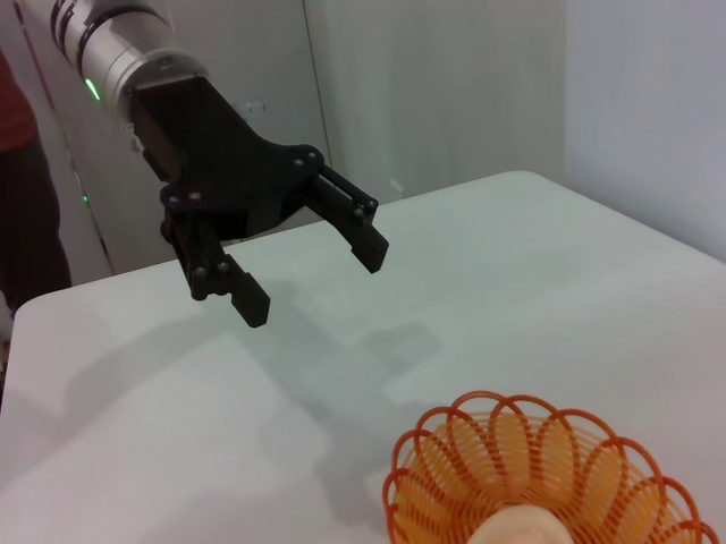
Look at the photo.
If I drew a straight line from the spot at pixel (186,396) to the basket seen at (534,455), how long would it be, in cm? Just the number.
27.3
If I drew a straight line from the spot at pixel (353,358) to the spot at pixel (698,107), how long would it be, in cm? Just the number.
40.6
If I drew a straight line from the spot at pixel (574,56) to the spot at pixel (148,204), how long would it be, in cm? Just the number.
144.7
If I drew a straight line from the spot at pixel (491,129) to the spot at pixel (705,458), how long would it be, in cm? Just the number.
73.8
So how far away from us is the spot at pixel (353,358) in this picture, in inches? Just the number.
21.7
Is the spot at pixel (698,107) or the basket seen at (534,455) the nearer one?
basket seen at (534,455)
